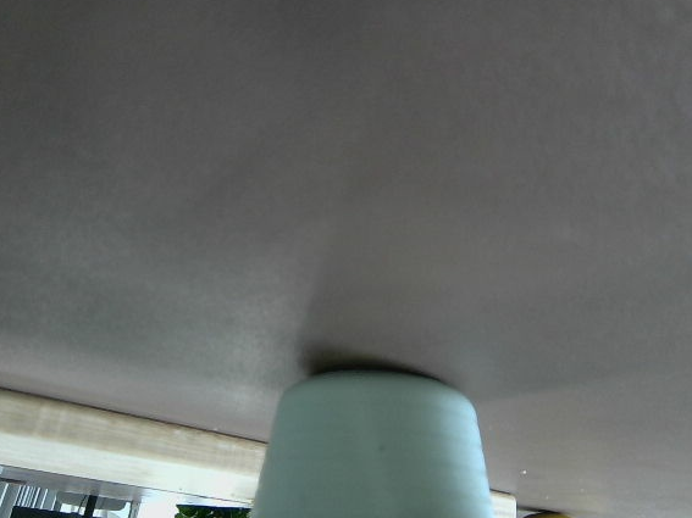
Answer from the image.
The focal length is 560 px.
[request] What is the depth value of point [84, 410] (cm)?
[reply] 25.1 centimetres.
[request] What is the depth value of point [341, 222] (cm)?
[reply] 8.6 centimetres.
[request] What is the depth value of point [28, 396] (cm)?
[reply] 24.1 centimetres.
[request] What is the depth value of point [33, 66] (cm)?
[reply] 6.3 centimetres.
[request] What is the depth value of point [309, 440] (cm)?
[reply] 13.4 centimetres.
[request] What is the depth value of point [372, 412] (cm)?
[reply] 13.3 centimetres.
